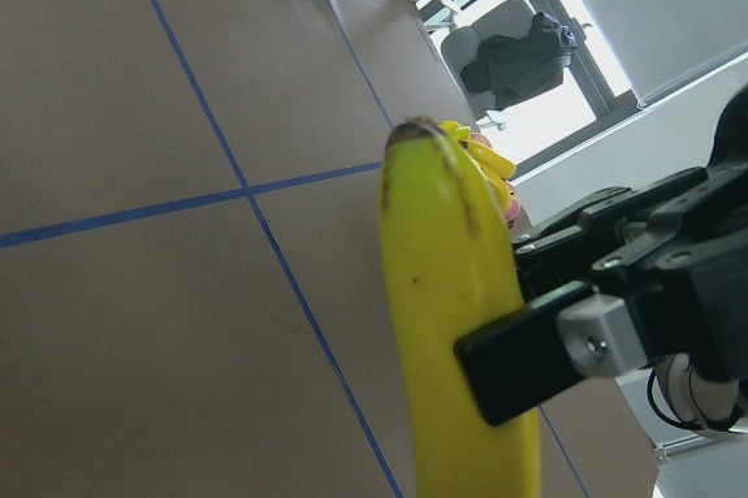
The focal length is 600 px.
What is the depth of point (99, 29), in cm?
61.2
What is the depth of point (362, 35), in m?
1.11
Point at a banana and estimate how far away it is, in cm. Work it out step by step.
Position in the image: (444, 234)
Opposite edges: (394, 327), (513, 310)
Apparent span = sqrt((513 - 394)^2 + (327 - 310)^2) = 120 px
Real span ≈ 3.1 cm
Distance = focal length * real span / apparent span = 600 * 3.1 / 120 = 15.5 cm
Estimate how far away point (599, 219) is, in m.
0.19
